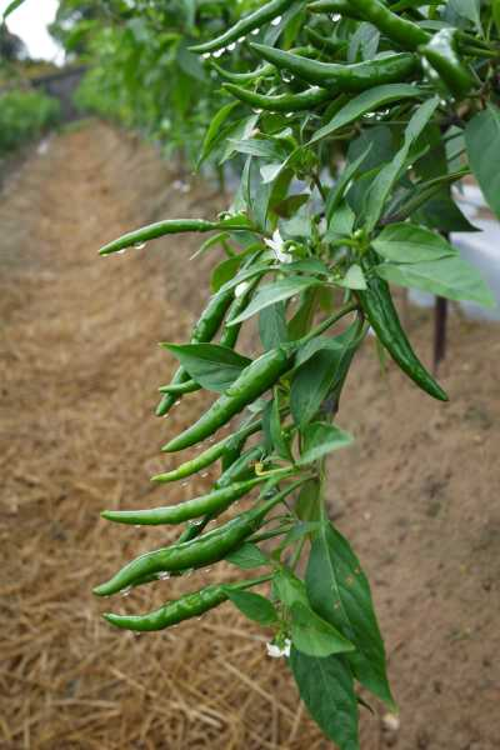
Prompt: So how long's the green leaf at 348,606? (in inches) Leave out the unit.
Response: 3.5

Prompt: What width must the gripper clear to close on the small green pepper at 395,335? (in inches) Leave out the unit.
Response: 0.5

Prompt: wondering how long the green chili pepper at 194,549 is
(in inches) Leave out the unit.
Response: 4.4

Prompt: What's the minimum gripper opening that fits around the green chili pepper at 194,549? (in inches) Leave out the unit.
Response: 0.5

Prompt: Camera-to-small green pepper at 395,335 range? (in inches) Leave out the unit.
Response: 19.7

